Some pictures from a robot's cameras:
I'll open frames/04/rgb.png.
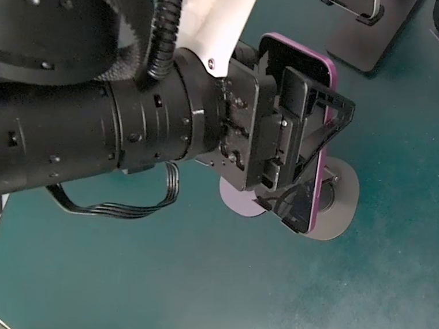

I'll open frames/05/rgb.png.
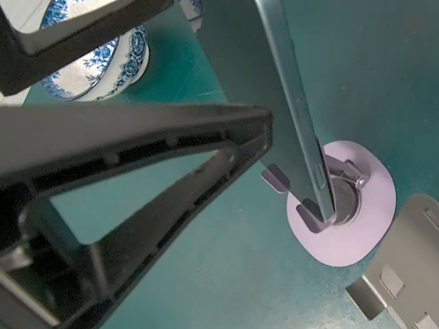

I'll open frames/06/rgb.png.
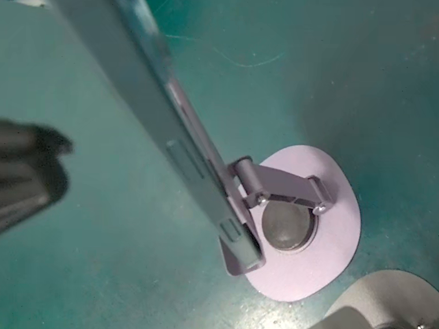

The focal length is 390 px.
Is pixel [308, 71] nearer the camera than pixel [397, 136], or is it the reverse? pixel [397, 136]
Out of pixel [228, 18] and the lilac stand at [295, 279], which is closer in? lilac stand at [295, 279]
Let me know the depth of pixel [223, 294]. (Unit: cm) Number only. 25.1
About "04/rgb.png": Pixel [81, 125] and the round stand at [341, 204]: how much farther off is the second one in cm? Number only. 18.7
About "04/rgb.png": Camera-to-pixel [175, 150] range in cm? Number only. 22.4
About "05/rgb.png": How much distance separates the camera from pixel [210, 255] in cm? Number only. 34.7
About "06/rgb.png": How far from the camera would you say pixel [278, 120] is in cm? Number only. 25.2
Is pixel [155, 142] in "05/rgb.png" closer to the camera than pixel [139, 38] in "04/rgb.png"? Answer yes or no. Yes.
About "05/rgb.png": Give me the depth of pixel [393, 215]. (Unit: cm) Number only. 24.8
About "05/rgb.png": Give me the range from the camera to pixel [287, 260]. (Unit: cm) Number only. 29.6
